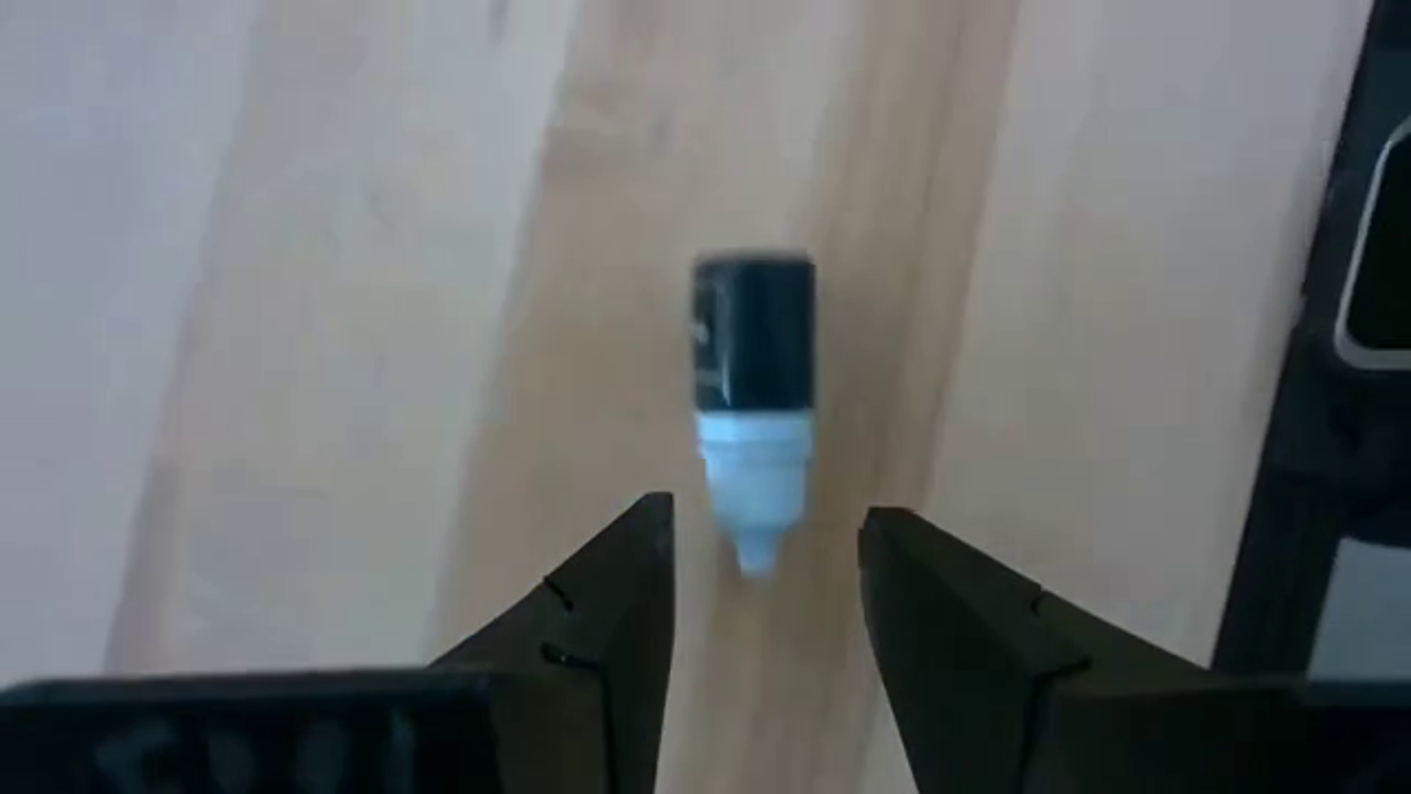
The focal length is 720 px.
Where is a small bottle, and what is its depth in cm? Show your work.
Location: (752, 309)
Edge pixels: (750, 574), (754, 252)
Apparent size = √((754 - 750)² + (574 - 252)²) = 322 px
True size ≈ 5.0 cm
Distance = focal length · true size / apparent size = 720 · 5.0 / 322 = 11.2 cm
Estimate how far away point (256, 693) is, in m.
0.04
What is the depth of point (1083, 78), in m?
0.13
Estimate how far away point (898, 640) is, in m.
0.09
